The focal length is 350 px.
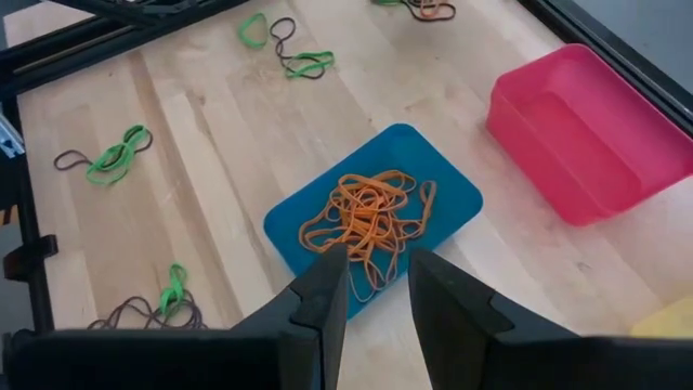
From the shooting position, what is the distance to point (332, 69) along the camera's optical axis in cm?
49.3

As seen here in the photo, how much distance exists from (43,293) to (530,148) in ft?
1.824

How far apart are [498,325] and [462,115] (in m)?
0.426

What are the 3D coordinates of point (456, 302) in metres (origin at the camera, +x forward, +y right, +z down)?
(0.070, 0.022, 0.021)

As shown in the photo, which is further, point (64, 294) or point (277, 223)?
point (64, 294)

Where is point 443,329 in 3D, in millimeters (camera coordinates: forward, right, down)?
(77, 21, 29)

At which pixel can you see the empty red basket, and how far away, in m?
(586, 137), 0.423 m

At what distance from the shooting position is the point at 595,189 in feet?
1.299

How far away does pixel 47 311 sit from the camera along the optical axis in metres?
0.377

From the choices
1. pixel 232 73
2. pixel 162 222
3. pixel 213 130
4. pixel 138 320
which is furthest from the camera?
pixel 232 73

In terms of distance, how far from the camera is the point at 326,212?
0.389 meters

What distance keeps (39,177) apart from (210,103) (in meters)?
0.235

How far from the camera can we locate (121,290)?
0.381 metres

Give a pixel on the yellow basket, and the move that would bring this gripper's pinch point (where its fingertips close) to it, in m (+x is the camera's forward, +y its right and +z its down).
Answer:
[669, 321], offset (0.226, 0.298, 0.102)

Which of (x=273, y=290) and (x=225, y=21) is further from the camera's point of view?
(x=225, y=21)

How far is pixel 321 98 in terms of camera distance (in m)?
0.473

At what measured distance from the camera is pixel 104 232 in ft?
1.348

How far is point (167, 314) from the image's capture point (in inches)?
14.42

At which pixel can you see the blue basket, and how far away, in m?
(455, 190), 0.363 m

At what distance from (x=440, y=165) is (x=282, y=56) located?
293 millimetres
